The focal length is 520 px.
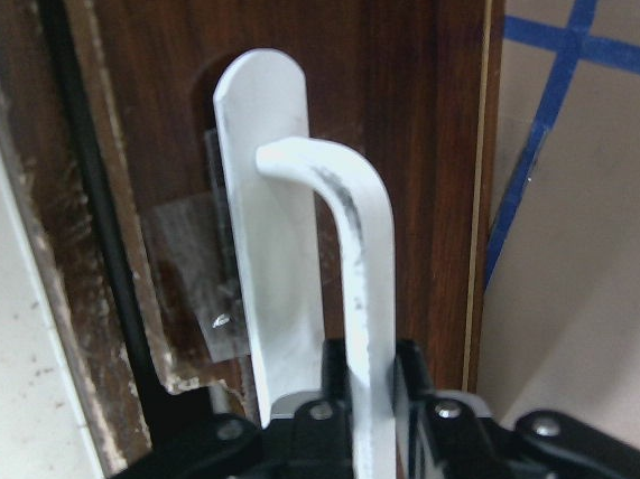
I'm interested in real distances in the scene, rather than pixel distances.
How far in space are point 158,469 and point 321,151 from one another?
7.4cm

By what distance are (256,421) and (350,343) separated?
0.048 metres

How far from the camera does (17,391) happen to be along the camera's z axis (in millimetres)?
128

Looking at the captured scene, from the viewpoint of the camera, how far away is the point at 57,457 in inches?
5.52

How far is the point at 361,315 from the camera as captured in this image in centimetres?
12.7

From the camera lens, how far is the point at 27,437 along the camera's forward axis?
0.438 feet

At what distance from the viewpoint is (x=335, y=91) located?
16.1cm

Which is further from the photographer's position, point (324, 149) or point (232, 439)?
point (324, 149)

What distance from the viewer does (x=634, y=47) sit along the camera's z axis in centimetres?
19.8

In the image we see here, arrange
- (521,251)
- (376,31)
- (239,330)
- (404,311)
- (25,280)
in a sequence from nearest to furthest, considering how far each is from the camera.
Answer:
1. (25,280)
2. (239,330)
3. (376,31)
4. (404,311)
5. (521,251)

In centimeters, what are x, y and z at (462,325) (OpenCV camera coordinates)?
(7.7, 4.6, 28.0)

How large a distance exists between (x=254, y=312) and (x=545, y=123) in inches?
6.54

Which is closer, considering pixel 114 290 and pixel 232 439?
pixel 232 439

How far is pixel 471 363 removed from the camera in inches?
11.82

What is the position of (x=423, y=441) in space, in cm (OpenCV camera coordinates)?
(2.0, 3.9, 10.1)

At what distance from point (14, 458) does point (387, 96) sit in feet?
0.514

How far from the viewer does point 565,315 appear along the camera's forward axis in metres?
0.258

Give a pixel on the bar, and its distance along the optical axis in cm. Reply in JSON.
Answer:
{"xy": [359, 264], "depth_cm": 12.2}
